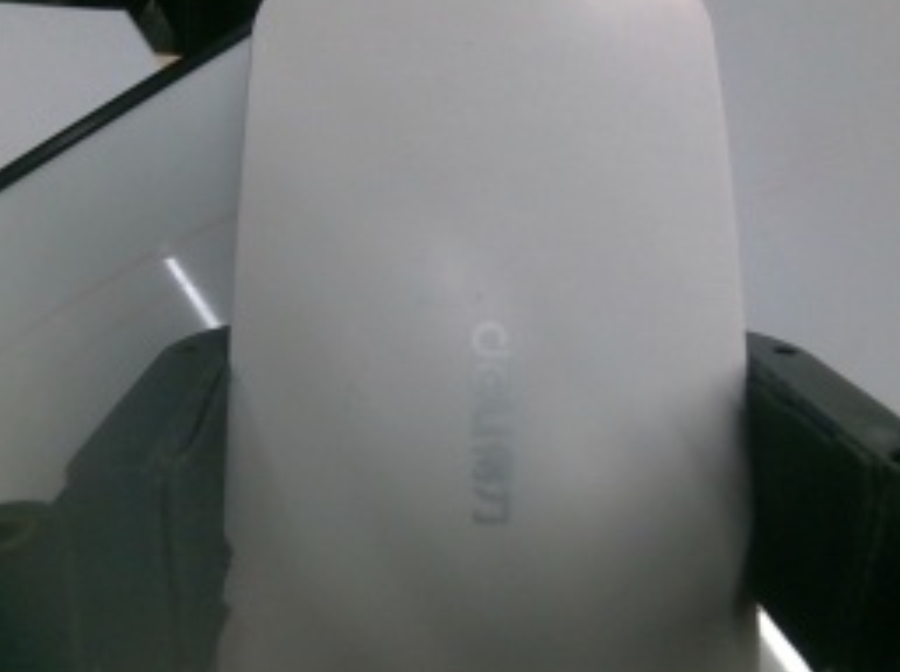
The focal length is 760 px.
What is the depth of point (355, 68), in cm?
9.5
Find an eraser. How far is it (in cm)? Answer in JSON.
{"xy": [488, 316], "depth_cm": 8.6}
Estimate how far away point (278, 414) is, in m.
0.086
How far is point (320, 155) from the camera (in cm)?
9.2
